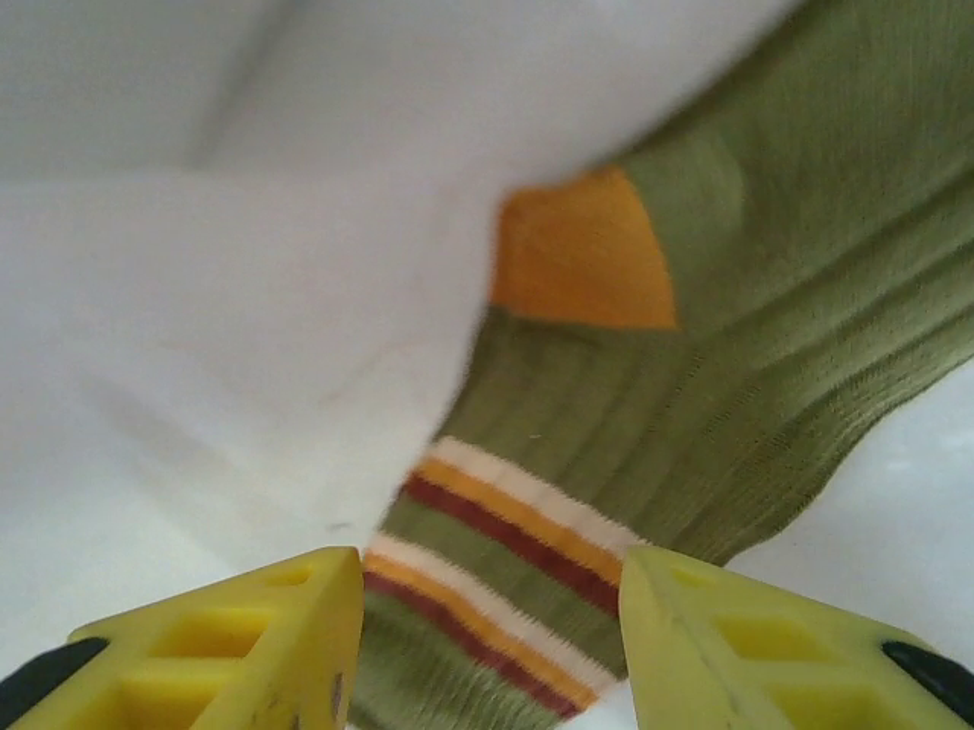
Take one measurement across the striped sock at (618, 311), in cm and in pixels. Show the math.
Physical span: about 10.8 cm
Endpoints: (511, 195), (801, 509)
Apparent span = sqrt((801 - 511)^2 + (509 - 195)^2) = 427 px
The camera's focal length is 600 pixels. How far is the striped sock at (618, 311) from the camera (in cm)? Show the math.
Distance from the camera = focal length * physical span / apparent span = 600 * 10.8 / 427 = 15.2 cm
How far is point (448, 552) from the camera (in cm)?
19.2
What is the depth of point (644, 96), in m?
0.143
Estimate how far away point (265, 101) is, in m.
0.173
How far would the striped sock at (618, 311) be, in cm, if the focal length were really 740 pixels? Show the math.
Distance from the camera = focal length * physical span / apparent span = 740 * 10.8 / 427 = 18.7 cm
